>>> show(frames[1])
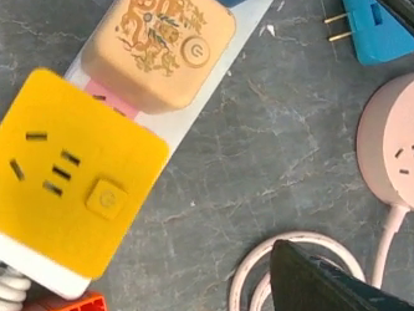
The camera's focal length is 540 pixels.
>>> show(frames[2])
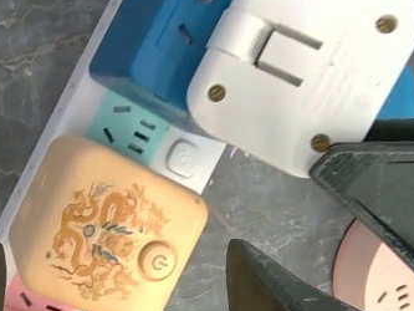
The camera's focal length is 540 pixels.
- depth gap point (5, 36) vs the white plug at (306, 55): 6.9 cm
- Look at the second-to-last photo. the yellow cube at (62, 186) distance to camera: 21.2 cm
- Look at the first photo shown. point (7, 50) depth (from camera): 31.5 cm
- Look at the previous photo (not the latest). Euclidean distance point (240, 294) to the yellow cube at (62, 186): 20.3 cm
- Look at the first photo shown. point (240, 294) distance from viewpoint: 37.8 cm
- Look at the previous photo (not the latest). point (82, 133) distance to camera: 21.3 cm
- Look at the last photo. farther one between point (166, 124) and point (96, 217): point (166, 124)
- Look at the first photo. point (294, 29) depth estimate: 38.6 cm
